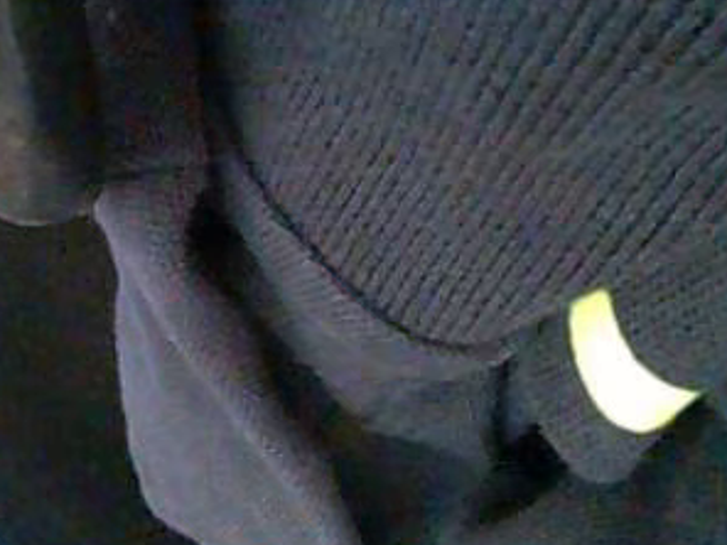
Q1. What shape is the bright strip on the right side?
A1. A curved band

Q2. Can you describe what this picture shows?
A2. A blurry close-up of dark grey fabric, part of it ribbed and part of it smoother and folded, with a bright yellow and white strip on the right.

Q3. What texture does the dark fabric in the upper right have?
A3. Ribbed, with diagonal lines

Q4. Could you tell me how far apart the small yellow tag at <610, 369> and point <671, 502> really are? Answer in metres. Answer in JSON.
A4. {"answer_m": 0.025}

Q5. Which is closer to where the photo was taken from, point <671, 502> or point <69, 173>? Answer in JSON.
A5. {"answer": "point <69, 173>"}

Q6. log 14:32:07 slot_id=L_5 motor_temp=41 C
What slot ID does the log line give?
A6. L_5

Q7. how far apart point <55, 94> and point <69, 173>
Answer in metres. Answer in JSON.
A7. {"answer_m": 0.012}

